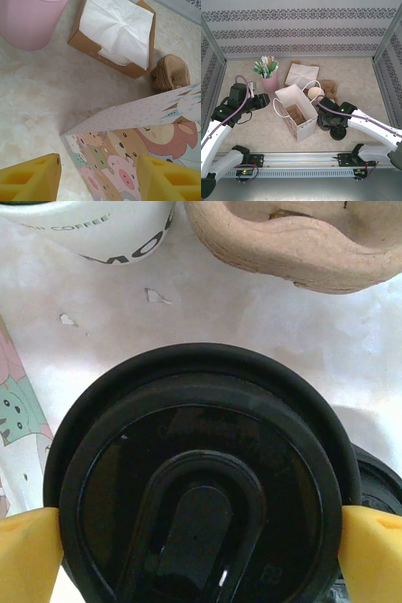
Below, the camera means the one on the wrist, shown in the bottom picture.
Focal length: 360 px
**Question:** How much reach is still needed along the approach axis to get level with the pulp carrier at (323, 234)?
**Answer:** Projected onto the approach axis, the distance from the fingertips to the pulp carrier at (323, 234) comes to 6.6 centimetres.

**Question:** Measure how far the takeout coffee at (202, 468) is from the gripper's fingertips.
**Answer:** The takeout coffee at (202, 468) sits 2.0 centimetres from the gripper's fingertips.

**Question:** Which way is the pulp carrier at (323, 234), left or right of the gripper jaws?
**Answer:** The lateral correction needed for the pulp carrier at (323, 234) is to the right.

